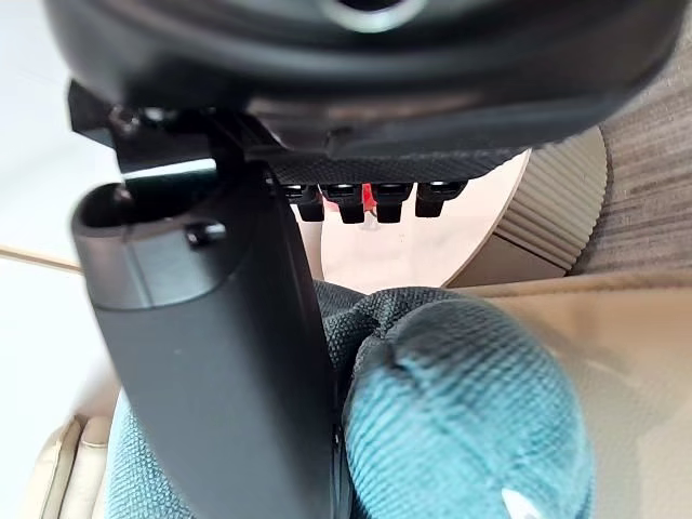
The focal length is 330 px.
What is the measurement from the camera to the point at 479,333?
87 millimetres

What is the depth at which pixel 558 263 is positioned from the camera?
57.1 centimetres

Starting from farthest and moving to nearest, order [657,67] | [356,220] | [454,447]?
[356,220] > [454,447] > [657,67]

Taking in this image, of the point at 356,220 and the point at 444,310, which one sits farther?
the point at 356,220

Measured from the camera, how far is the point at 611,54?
0.045 m

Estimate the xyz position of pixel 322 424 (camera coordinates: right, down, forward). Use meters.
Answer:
(-0.007, 0.034, 0.070)

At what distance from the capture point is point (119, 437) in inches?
4.53

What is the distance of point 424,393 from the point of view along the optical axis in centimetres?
7.3

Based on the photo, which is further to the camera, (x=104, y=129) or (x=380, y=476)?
(x=380, y=476)

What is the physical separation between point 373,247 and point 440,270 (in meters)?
0.189

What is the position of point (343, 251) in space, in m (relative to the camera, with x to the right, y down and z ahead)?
(-0.026, -0.029, 0.740)

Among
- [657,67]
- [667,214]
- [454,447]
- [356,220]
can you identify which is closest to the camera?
[657,67]

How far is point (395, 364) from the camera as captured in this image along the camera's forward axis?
0.077m

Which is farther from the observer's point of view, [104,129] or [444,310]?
[444,310]

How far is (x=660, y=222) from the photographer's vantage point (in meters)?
0.522

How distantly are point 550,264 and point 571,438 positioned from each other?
0.558 metres

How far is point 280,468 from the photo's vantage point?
0.209 ft

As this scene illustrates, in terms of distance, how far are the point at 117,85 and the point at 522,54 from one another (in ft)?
0.184

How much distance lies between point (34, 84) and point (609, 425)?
1.078 metres

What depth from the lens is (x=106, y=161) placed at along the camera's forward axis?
29.40 inches

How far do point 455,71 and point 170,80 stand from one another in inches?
1.54

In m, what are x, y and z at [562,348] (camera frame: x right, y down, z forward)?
(0.094, 0.038, 0.147)
